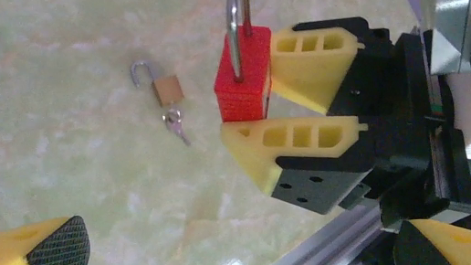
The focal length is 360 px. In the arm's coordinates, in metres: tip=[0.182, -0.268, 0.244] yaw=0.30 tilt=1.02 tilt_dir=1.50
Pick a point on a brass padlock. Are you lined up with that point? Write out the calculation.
Brass padlock: at (168, 90)
Spot straight below the gripper: (89, 238)
Offset right in the image: about 0.046 m
Offset up in the image: about 0.132 m
Image right, in the arm's axes = (cos(yaw), sin(yaw)) = (cos(0.30), sin(0.30)) = (0.955, 0.296)
Image up, in the arm's axes = (-sin(yaw), cos(yaw)) = (-0.296, 0.955)
Move = offset right * image right + offset up * image up = 0.046 * (0.955, 0.296) + 0.132 * (-0.296, 0.955) = (0.005, 0.140) m
New position = tip + move = (0.182, -0.268) + (0.005, 0.140) = (0.187, -0.128) m
Distance to move = sqrt(0.005^2 + 0.140^2) = 0.140 m
Lined up (within 0.02 m)? 0.140 >= 0.02, so no
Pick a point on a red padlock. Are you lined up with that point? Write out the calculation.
Red padlock: at (243, 79)
Spot straight below the gripper: (89, 238)
Offset right in the image: about 0.018 m
Offset up in the image: about 0.058 m
Image right, in the arm's axes = (cos(yaw), sin(yaw)) = (cos(0.30), sin(0.30)) = (0.955, 0.296)
Image up, in the arm's axes = (-sin(yaw), cos(yaw)) = (-0.296, 0.955)
Move = offset right * image right + offset up * image up = 0.018 * (0.955, 0.296) + 0.058 * (-0.296, 0.955) = (0.000, 0.061) m
New position = tip + move = (0.182, -0.268) + (0.000, 0.061) = (0.182, -0.207) m
Distance to move = sqrt(0.000^2 + 0.061^2) = 0.061 m
Lined up (within 0.02 m)? 0.061 >= 0.02, so no
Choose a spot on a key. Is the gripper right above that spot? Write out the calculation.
Key: at (172, 118)
Spot straight below the gripper: (89, 238)
Offset right in the image: about 0.055 m
Offset up in the image: about 0.110 m
Image right, in the arm's axes = (cos(yaw), sin(yaw)) = (cos(0.30), sin(0.30)) = (0.955, 0.296)
Image up, in the arm's axes = (-sin(yaw), cos(yaw)) = (-0.296, 0.955)
Move = offset right * image right + offset up * image up = 0.055 * (0.955, 0.296) + 0.110 * (-0.296, 0.955) = (0.020, 0.121) m
New position = tip + move = (0.182, -0.268) + (0.020, 0.121) = (0.202, -0.147) m
Distance to move = sqrt(0.020^2 + 0.121^2) = 0.123 m
Lined up (within 0.02 m)? 0.123 >= 0.02, so no
